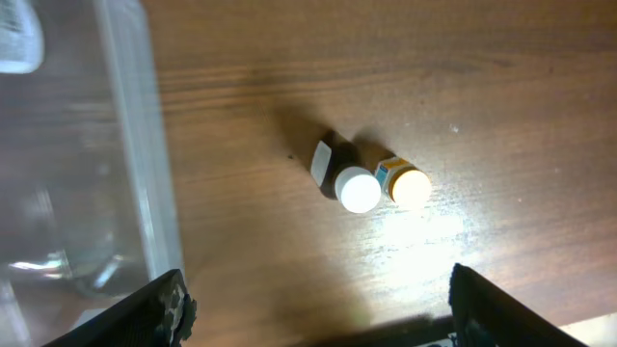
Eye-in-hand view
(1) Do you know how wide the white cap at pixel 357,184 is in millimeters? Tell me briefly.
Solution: Maybe 29 millimeters.
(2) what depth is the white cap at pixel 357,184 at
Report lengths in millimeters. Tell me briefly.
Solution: 219 millimeters, roughly.
